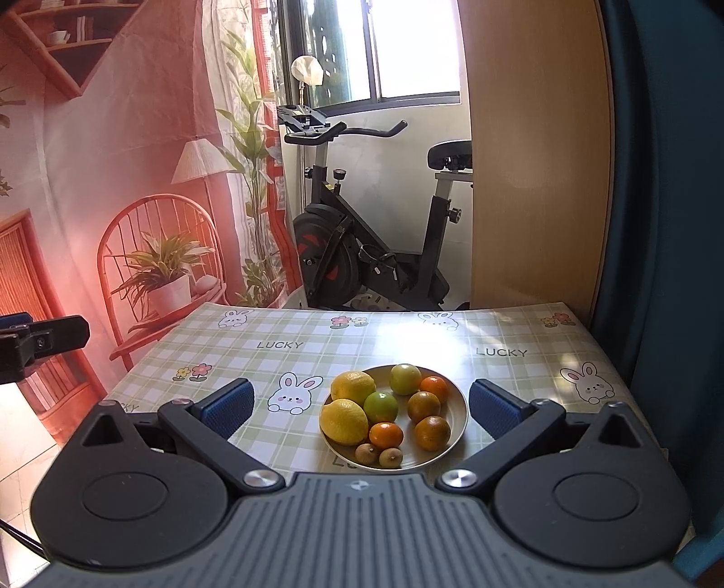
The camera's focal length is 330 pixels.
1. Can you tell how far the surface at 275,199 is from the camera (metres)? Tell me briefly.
In this image, the depth of the surface at 275,199 is roughly 1.330 metres.
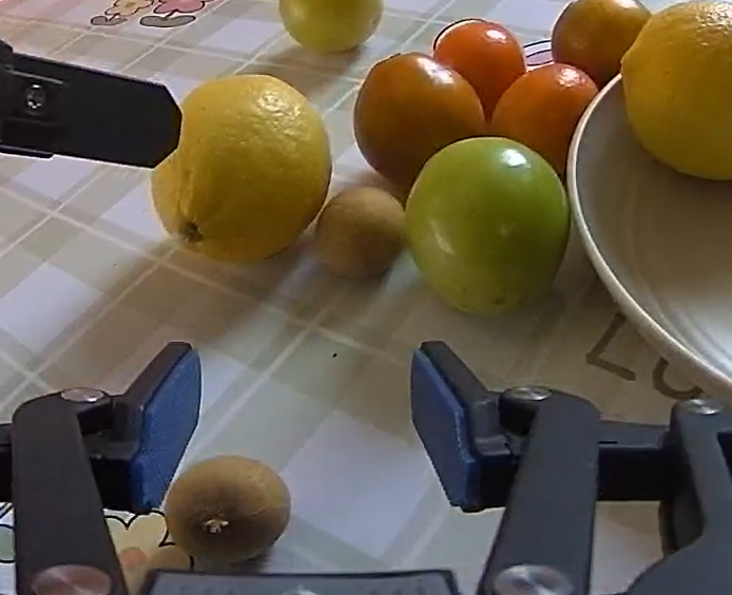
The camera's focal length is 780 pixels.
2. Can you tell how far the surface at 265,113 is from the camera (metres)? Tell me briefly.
In this image, the depth of the surface at 265,113 is roughly 0.223 metres.
